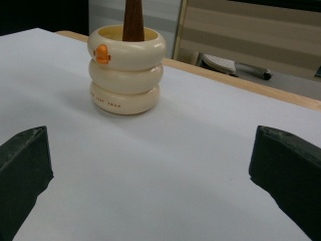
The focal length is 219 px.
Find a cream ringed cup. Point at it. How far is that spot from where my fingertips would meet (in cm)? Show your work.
Where the fingertips would meet: pixel (148, 132), depth ≈ 11.2 cm
Cream ringed cup: pixel (128, 67), depth ≈ 25.7 cm
Ahead = object depth - fingertip depth = 25.7 - 11.2 = 14.5 cm
Right of the fingertips ≈ -1.2 cm
Down from the fingertips ≈ -6.8 cm
Total distance = √(ahead² + right² + down²) = √(14.5² + (-1.2)² + (-6.8)²) = 16.1 cm
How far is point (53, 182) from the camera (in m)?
0.208
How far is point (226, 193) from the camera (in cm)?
20.9
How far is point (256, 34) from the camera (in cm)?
121.2
